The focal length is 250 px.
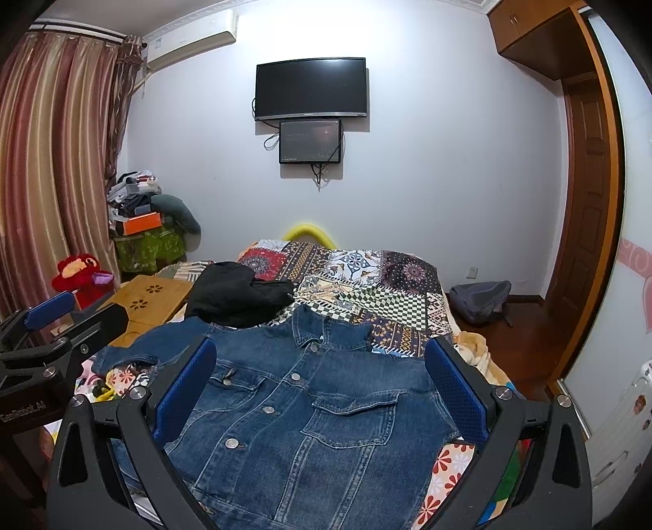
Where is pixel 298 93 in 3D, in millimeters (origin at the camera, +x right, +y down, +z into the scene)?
(-122, -1155, 1331)

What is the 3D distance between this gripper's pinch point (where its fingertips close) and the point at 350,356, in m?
0.393

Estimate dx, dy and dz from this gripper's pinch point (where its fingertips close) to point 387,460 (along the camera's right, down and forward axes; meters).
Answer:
(0.077, 0.173, 0.081)

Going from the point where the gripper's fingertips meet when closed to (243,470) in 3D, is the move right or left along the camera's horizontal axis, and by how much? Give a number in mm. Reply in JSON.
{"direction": "left", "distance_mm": 82}

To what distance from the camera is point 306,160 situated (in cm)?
148.9

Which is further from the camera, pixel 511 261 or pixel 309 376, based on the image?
pixel 511 261

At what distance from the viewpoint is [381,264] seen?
925mm

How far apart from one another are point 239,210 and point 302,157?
0.604 meters

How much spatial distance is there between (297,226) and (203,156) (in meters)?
0.919

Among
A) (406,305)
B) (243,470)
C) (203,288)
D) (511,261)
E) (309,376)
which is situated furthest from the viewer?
(511,261)

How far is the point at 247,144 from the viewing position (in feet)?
5.094

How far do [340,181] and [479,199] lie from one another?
1011 millimetres

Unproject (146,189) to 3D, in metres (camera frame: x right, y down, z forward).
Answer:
(-1.244, -0.593, 1.448)

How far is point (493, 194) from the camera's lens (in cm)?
143.1

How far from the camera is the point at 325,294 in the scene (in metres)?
0.698

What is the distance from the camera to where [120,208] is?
4.715ft

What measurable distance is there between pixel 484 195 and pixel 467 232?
31.1cm

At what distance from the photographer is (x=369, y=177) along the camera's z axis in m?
1.541

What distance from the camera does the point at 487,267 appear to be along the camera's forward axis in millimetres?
1642

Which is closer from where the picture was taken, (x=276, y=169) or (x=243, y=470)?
(x=243, y=470)

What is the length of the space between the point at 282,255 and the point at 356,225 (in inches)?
34.59

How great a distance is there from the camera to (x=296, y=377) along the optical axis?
425 millimetres

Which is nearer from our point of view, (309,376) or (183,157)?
(309,376)

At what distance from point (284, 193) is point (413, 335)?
4.438 feet

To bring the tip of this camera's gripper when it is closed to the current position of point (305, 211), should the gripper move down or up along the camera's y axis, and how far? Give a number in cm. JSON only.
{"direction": "up", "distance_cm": 44.4}

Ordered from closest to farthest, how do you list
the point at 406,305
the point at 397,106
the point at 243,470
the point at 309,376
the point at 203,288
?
the point at 243,470
the point at 309,376
the point at 203,288
the point at 406,305
the point at 397,106

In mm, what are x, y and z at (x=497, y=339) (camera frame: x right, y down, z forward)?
(1202, 453, 1303)
